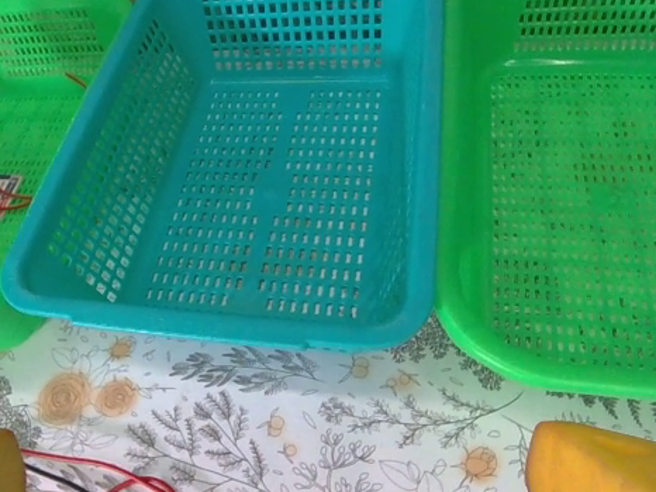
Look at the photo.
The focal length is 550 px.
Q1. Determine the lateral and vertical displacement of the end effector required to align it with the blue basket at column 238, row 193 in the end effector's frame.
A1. Left 2.4 centimeters, then down 9.2 centimeters

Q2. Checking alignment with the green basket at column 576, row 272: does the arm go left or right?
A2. Right

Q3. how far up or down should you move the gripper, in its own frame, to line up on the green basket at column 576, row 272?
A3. Down 11.0 centimeters

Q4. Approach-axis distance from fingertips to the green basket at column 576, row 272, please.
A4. 27.0 centimeters

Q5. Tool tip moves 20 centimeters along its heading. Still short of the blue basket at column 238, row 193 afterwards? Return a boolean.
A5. True

